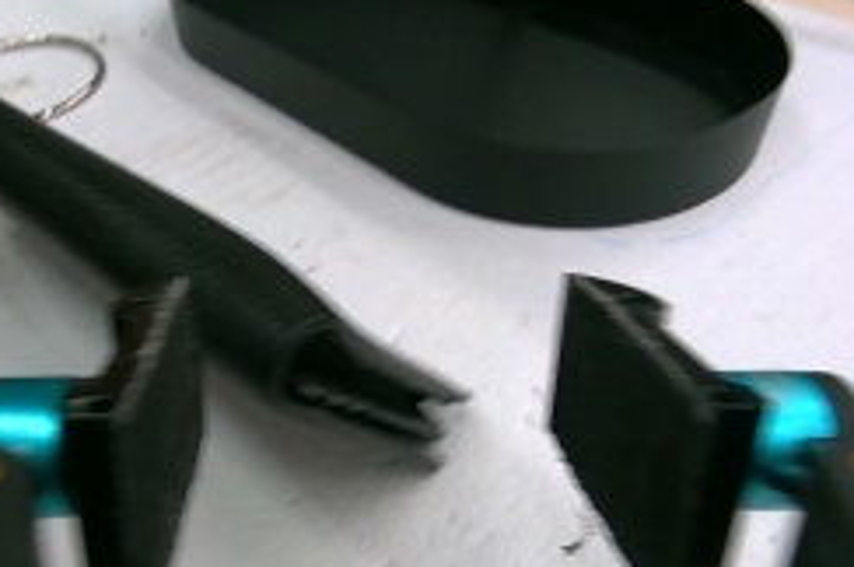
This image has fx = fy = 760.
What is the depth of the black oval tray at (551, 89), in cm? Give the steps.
Actual size ~ 20.0 cm
Opposite edges: (253, 92), (775, 92)
Size in the image = 775 - 253 = 522 px
Distance from the camera = focal length * actual size / size in the image = 760 * 20.0 / 522 = 29.1 cm
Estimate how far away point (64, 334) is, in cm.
23.9
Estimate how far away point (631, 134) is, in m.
0.288
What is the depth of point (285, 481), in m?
0.195
